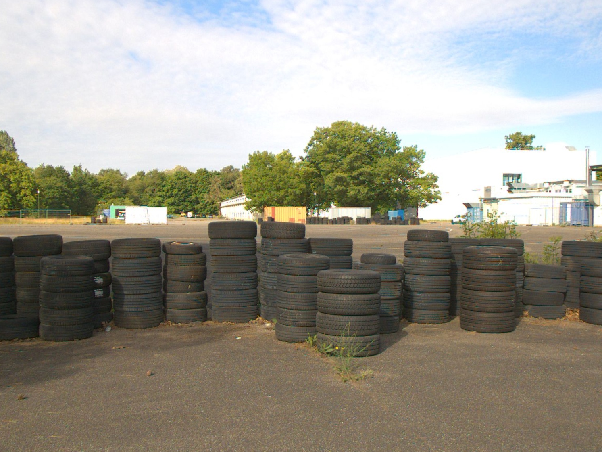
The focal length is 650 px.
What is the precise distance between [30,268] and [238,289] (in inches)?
105

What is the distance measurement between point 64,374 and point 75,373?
0.09 m

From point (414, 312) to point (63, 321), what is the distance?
4.54m

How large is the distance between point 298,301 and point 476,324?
249 cm

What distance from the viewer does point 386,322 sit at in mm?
8034

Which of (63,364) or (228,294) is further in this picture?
(228,294)

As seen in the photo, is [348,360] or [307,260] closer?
[348,360]

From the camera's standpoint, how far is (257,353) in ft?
22.4

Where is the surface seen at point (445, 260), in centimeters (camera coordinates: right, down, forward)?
(195, 44, 888)

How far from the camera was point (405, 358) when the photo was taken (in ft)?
21.8

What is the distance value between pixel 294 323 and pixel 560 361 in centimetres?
279

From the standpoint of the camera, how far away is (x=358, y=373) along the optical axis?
5.94 m

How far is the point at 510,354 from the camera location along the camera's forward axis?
22.8 feet

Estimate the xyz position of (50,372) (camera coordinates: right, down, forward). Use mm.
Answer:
(-2390, 1328, 6135)

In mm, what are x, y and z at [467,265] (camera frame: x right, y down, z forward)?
(2188, 496, 8676)

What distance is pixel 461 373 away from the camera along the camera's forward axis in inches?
240

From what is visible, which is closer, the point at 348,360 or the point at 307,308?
the point at 348,360

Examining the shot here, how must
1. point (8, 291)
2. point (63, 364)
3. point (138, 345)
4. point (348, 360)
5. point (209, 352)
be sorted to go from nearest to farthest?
point (348, 360) < point (63, 364) < point (209, 352) < point (138, 345) < point (8, 291)

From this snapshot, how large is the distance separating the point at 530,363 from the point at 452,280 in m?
2.38

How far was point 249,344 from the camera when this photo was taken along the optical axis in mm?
7311

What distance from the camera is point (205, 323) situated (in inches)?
342

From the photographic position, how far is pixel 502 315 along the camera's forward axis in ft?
27.0

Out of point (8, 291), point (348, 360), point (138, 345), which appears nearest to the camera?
point (348, 360)
